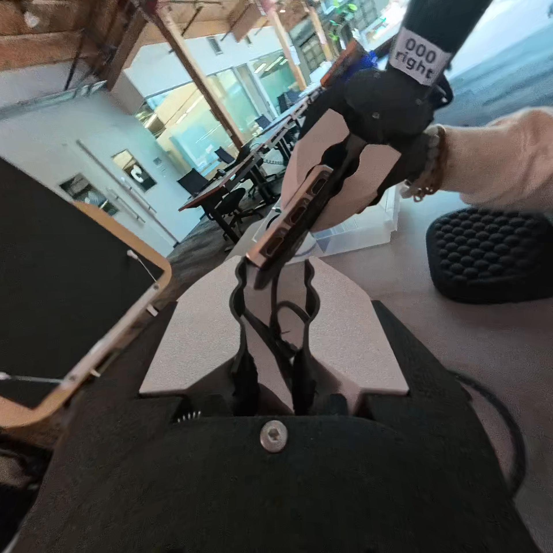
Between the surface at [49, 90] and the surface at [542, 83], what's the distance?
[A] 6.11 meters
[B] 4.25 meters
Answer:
A
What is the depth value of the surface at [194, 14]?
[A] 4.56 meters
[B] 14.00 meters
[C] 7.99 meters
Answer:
A
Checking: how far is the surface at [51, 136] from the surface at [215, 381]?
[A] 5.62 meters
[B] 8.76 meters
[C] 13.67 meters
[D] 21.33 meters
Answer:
A
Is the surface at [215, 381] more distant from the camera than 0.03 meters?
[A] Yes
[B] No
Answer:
A
